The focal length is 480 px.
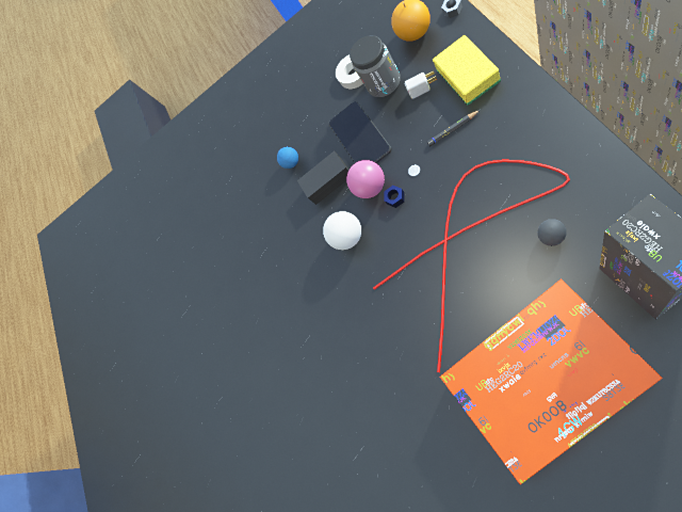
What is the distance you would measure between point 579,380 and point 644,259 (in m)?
0.17

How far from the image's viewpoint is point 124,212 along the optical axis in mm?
1161

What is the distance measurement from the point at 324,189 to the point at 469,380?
0.44 metres

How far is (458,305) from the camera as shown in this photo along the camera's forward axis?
0.75 m

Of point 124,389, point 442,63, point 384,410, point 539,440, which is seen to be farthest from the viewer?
point 124,389

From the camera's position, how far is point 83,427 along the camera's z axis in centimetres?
100.8

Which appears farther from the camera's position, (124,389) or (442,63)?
(124,389)

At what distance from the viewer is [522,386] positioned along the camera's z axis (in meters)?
0.62

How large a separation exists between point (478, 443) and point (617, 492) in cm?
17.5

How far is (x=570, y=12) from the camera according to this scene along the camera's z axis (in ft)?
4.21

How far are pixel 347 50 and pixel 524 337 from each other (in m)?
0.70

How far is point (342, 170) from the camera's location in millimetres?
881

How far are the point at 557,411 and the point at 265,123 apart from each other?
2.600ft

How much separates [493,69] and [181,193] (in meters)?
0.70

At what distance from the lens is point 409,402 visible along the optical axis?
734mm

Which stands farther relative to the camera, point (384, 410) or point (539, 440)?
point (384, 410)

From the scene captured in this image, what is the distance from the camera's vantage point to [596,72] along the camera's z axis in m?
1.36

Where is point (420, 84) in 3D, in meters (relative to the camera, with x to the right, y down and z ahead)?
(0.145, -0.311, 0.869)

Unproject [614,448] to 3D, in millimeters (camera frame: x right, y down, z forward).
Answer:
(350, 246, 605)

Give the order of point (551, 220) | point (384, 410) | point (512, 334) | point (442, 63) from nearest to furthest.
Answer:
point (512, 334)
point (551, 220)
point (384, 410)
point (442, 63)

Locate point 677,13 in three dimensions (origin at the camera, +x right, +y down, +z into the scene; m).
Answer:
(0.666, -0.480, 0.933)

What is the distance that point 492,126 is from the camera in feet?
2.67

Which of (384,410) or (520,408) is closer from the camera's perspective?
(520,408)
